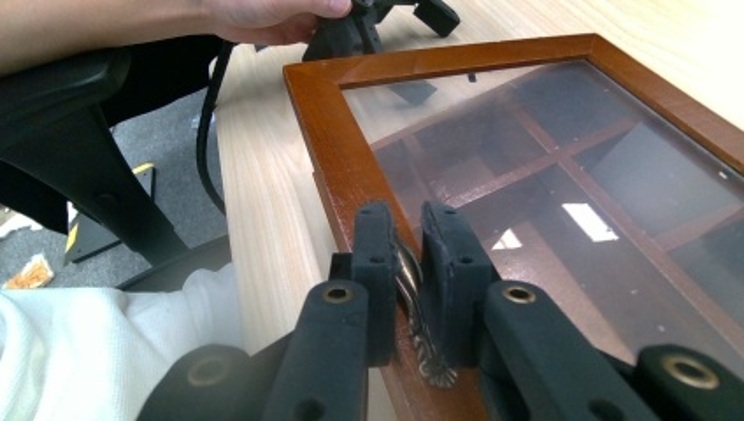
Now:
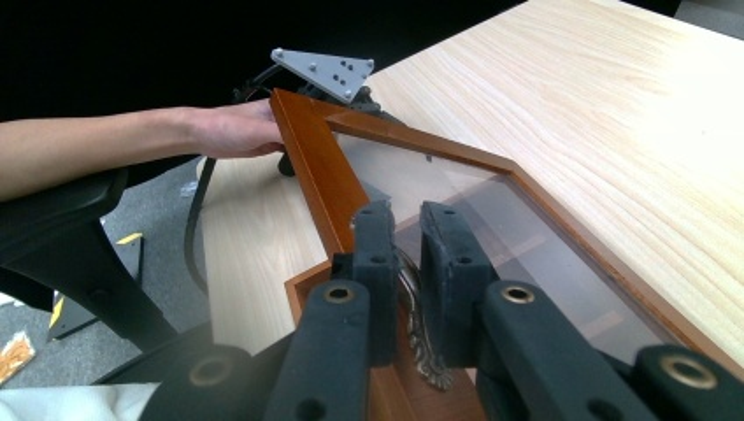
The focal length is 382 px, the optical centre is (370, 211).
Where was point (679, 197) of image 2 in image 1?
out of view
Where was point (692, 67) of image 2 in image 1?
out of view
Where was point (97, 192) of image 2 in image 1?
[95, 69]
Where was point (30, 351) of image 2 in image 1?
[49, 273]
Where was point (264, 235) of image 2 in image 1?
[285, 134]
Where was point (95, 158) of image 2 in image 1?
[92, 29]
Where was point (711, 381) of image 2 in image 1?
on the gripper
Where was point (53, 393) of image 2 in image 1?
[60, 292]
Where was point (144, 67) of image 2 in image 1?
out of view
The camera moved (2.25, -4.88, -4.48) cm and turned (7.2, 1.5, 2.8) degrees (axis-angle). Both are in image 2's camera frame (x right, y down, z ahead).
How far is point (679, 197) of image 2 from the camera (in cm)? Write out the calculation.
Same point in image 1: out of view, so can't triangulate
Depth ≈ 30.4 cm
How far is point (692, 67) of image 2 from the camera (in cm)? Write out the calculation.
Same point in image 1: out of view, so can't triangulate
Depth ≈ 38.9 cm
